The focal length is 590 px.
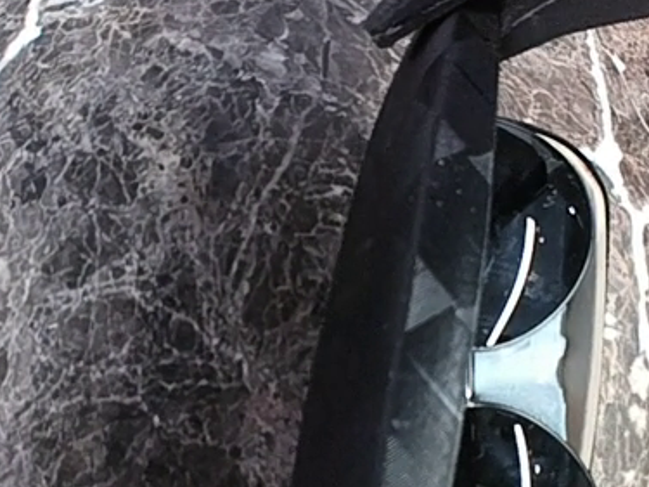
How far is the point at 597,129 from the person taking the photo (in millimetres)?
217

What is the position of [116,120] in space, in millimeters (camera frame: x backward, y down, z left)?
(-170, -38, 63)

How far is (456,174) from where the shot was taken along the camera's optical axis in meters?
0.093

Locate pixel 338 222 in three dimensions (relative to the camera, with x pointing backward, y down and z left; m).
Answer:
(-0.175, -0.006, -0.004)

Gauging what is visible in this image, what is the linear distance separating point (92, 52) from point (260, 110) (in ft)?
0.194

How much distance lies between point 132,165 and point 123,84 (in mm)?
30

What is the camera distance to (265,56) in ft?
0.628

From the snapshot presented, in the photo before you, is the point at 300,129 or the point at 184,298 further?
the point at 300,129

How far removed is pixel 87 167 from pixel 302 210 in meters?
0.064

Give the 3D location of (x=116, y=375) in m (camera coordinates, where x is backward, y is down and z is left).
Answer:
(-0.144, 0.034, 0.053)

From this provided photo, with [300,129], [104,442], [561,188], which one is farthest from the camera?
[300,129]

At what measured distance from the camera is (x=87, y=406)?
0.139 metres

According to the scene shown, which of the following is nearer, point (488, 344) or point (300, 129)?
point (488, 344)

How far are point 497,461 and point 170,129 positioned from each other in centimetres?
13.0

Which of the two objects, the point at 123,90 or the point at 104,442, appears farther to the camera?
the point at 123,90

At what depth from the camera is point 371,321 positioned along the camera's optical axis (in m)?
0.089

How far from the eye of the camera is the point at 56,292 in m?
0.147

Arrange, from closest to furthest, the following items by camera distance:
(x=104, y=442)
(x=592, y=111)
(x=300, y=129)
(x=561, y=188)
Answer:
(x=104, y=442), (x=561, y=188), (x=300, y=129), (x=592, y=111)

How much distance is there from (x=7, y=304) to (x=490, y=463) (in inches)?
5.08

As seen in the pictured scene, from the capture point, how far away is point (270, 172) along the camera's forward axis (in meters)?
0.176

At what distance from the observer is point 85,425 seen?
0.450 ft

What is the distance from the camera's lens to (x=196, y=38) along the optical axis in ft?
0.617

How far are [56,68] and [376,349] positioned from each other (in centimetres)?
14.7
